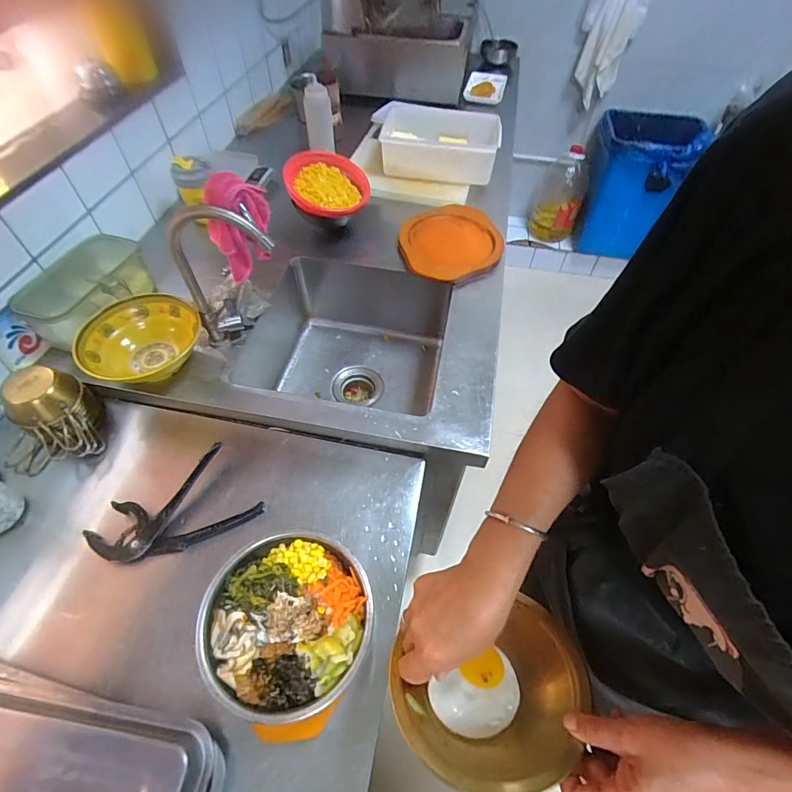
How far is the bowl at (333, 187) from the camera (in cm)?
93.0
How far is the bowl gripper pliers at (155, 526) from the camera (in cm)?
60.0
